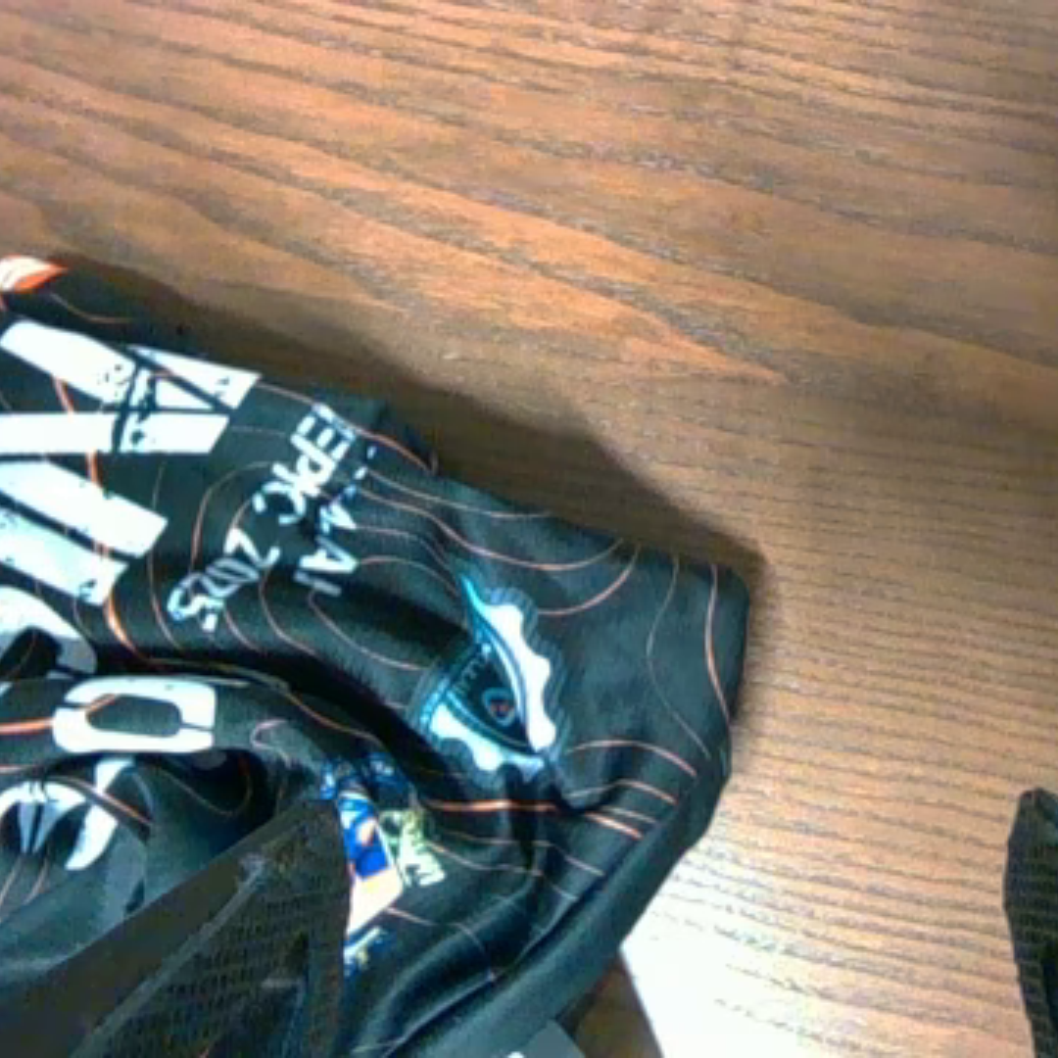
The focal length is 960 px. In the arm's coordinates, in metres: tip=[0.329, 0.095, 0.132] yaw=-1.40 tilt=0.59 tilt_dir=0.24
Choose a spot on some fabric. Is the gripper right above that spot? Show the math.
Fabric: pixel (139, 615)
Spot straight below the gripper: (695, 770)
Offset right in the image ≈ -0.123 m
Offset up in the image ≈ 0.032 m
Image right, in the arm's axes = (cos(yaw), sin(yaw)) = (cos(-1.40), sin(-1.40)) = (0.170, -0.985)
Image up, in the arm's axes = (-sin(yaw), cos(yaw)) = (0.985, 0.170)
Move = offset right × image right + offset up × image up = -0.123 × (0.170, -0.985) + 0.032 × (0.985, 0.170) = (0.011, 0.127) m
Target = tip + move = (0.329, 0.095) + (0.011, 0.127) = (0.340, 0.222) m
Length of the move = √(0.011² + 0.127²) = 0.127 m
Lined up (within 0.02 m)? 0.127 ≥ 0.02, so no
